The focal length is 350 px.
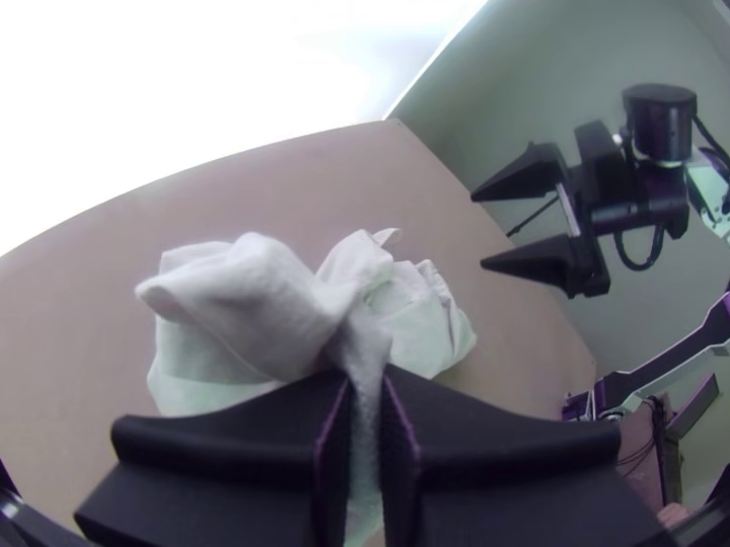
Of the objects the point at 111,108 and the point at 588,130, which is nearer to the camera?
the point at 588,130

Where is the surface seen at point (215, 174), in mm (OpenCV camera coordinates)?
(-182, -122, 389)

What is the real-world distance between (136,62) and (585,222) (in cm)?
55.4

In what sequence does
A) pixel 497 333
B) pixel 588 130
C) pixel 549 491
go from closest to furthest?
pixel 549 491
pixel 588 130
pixel 497 333

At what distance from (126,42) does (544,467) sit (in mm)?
524

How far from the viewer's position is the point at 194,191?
0.359 meters

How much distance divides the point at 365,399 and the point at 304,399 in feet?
0.083

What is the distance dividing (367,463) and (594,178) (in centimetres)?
25.9

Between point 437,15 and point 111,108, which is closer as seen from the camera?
point 111,108

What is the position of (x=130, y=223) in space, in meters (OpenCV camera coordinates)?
(-0.240, -0.053, 0.297)

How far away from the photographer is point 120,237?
0.931ft

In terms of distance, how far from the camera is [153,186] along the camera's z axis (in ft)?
1.090

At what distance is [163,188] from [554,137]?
1600 mm

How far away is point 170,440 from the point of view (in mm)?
37

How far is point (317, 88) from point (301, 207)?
0.425m

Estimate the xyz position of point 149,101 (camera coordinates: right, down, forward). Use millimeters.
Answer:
(-328, -265, 413)

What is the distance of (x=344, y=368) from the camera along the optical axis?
0.312 ft

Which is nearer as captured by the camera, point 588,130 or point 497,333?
point 588,130

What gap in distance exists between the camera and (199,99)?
493 millimetres

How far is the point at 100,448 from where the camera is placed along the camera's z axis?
0.622 feet

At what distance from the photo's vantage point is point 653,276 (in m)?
1.258

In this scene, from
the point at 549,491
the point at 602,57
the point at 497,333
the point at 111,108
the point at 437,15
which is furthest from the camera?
the point at 602,57

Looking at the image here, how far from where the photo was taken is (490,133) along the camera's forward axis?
1.538m
